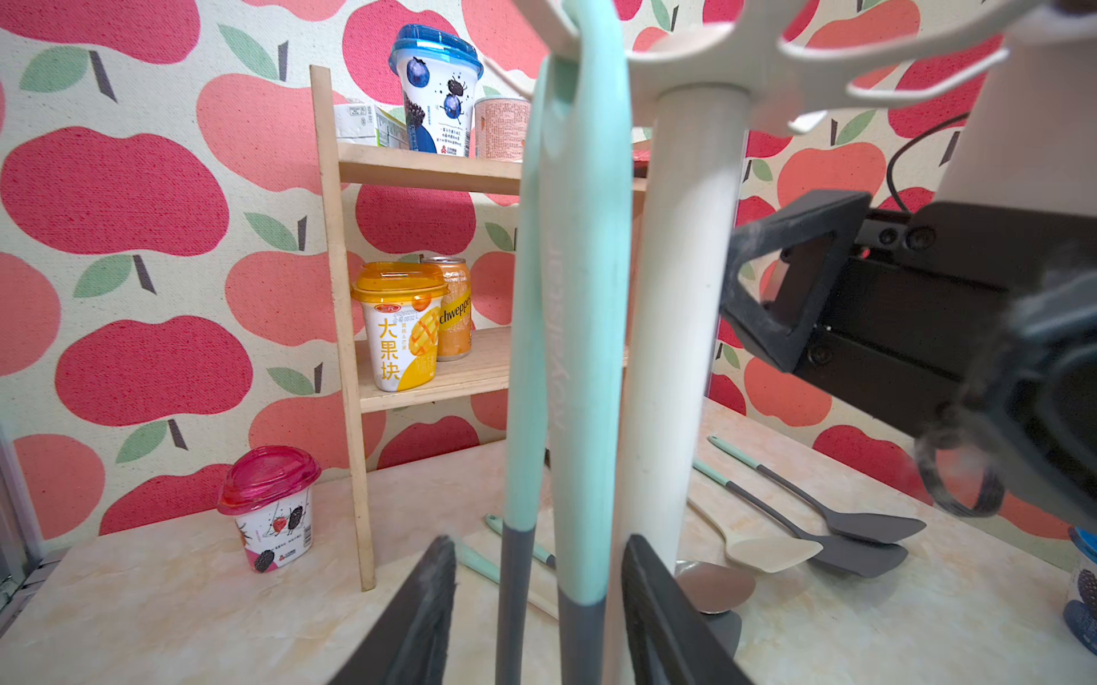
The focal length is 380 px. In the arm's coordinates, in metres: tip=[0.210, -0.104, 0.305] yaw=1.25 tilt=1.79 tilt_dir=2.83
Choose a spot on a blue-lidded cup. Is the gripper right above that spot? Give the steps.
Blue-lidded cup: at (436, 65)
Spot straight below the gripper: (541, 551)
Offset right in the picture ≈ -0.111 m
Offset up in the picture ≈ 0.346 m
Picture right, in the arm's axes = (cos(yaw), sin(yaw)) = (cos(1.25), sin(1.25)) = (0.315, 0.949)
Picture up, in the arm's axes = (-sin(yaw), cos(yaw)) = (-0.949, 0.315)
Move = offset right × picture right + offset up × picture up = -0.111 × (0.315, 0.949) + 0.346 × (-0.949, 0.315) = (-0.363, 0.004) m
Goal = tip + move = (0.210, -0.104) + (-0.363, 0.004) = (-0.153, -0.100) m
Distance to move = √((-0.363)² + 0.004²) = 0.363 m
Lined up (within 0.02 m)? 0.363 ≥ 0.02, so no
